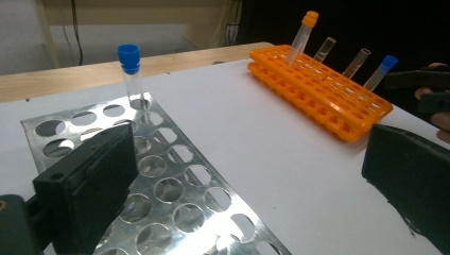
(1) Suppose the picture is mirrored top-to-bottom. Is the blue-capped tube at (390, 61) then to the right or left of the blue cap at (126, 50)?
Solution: Right.
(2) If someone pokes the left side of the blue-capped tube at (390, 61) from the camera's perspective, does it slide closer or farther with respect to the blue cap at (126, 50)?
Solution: Farther.
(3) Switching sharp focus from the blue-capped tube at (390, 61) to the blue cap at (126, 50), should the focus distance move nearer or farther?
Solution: Nearer.
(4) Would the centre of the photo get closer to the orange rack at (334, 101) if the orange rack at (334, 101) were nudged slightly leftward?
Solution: Yes.
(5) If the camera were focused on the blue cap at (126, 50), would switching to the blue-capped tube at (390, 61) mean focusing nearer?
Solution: No.
